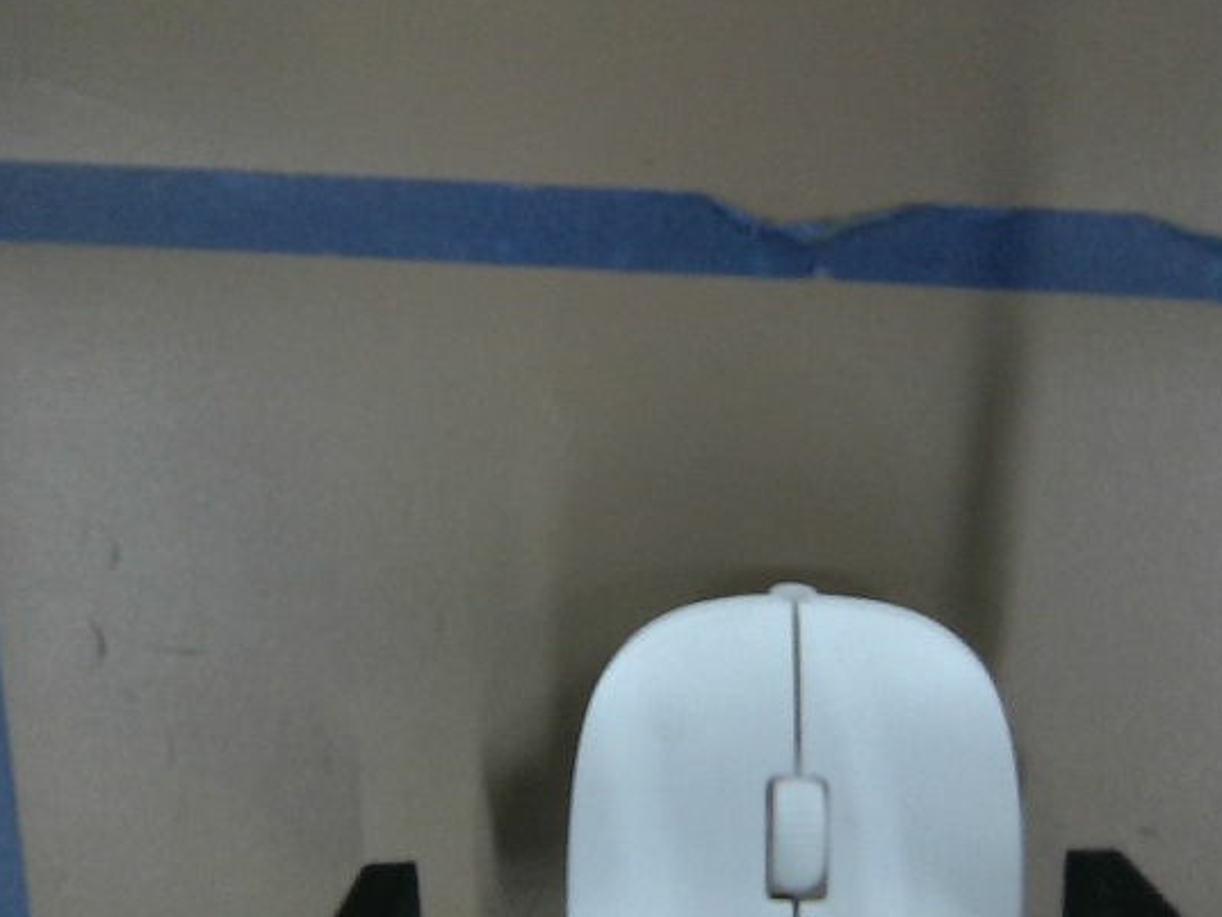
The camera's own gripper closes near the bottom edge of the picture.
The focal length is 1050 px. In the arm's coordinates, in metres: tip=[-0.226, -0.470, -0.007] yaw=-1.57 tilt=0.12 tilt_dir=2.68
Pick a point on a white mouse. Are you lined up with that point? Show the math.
White mouse: pixel (796, 863)
Where the gripper would land: (737, 886)
Offset right in the picture ~ 0.007 m
Offset up in the picture ~ 0.019 m
Picture right, in the arm's axes = (cos(yaw), sin(yaw)) = (cos(-1.57), sin(-1.57)) = (0.001, -1.000)
Picture up, in the arm's axes = (-sin(yaw), cos(yaw)) = (1.000, 0.001)
Move = offset right * picture right + offset up * picture up = 0.007 * (0.001, -1.000) + 0.019 * (1.000, 0.001) = (0.019, -0.007) m
Target = tip + move = (-0.226, -0.470) + (0.019, -0.007) = (-0.207, -0.477) m
Length of the move = sqrt(0.019**2 + (-0.007)**2) = 0.02025 m
Lined up (within 0.02 m)? 0.02025 >= 0.02, so no
